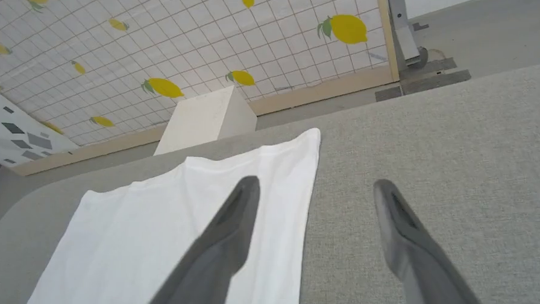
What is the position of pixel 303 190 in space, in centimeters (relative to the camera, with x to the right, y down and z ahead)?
(3.3, 3.7, 28.2)

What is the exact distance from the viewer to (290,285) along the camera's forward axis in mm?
227

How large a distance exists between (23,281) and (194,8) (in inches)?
25.50

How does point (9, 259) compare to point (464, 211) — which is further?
point (9, 259)

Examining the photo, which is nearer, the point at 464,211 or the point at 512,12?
the point at 464,211

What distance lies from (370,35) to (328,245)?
0.651m

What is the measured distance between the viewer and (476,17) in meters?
0.816

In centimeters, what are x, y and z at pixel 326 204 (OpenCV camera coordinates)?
(5.2, 4.8, 26.2)

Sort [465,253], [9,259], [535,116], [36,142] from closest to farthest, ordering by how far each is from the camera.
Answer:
[465,253] → [535,116] → [9,259] → [36,142]

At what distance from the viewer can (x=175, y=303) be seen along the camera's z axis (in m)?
0.065

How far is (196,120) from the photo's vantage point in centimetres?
91.0

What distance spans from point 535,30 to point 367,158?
0.808 meters

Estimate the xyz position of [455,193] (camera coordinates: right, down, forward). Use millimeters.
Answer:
(144, 33, 213)

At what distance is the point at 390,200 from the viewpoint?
0.092m

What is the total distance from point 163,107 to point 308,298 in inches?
38.26

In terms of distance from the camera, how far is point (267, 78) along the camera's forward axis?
2.939ft

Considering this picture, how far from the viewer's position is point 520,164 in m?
0.203

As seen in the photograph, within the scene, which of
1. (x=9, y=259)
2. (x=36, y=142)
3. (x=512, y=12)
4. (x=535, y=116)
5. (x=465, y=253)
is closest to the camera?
(x=465, y=253)

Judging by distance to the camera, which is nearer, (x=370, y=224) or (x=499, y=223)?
(x=499, y=223)

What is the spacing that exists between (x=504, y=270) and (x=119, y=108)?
46.12 inches

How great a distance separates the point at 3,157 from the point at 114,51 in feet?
3.391

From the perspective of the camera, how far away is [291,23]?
74.7 cm

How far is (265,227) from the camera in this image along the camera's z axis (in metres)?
0.275
